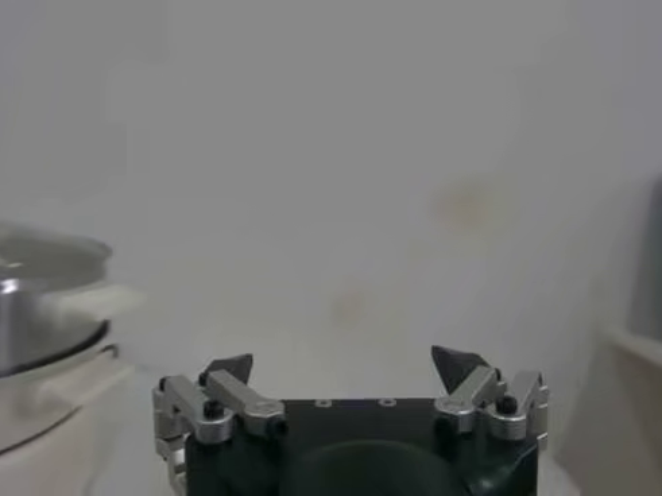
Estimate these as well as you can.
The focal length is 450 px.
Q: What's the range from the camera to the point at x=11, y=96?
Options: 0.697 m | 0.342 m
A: 0.697 m
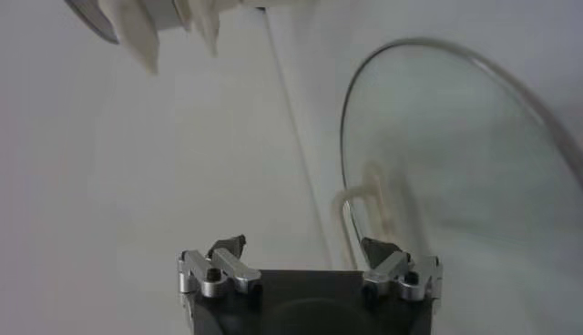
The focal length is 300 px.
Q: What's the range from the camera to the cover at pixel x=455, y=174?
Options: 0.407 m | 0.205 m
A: 0.205 m
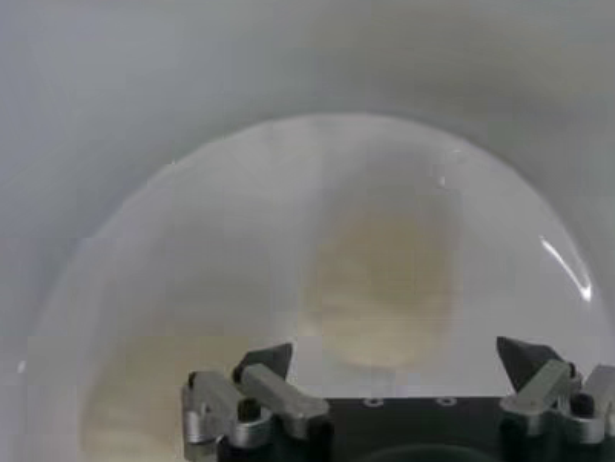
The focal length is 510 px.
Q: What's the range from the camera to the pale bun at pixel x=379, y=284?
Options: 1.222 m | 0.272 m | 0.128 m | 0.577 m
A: 0.272 m
